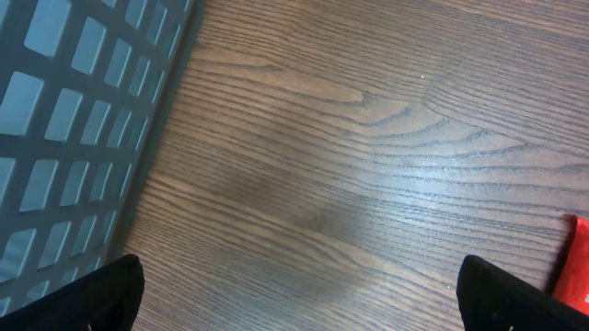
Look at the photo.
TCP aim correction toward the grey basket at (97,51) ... 9.9 cm left, then 5.9 cm up
